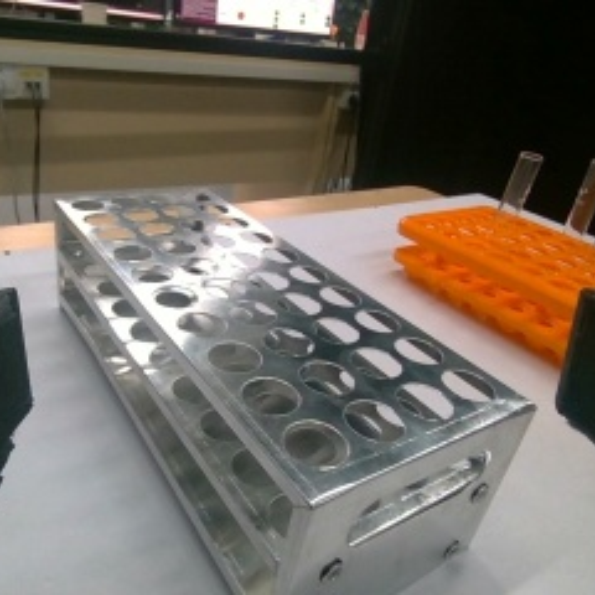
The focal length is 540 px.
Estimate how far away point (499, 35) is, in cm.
128.6
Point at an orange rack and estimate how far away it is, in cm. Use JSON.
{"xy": [511, 268], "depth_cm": 36.7}
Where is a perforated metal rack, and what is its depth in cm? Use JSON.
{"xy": [333, 432], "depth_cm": 16.2}
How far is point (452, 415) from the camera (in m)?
0.176
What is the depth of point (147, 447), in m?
0.250
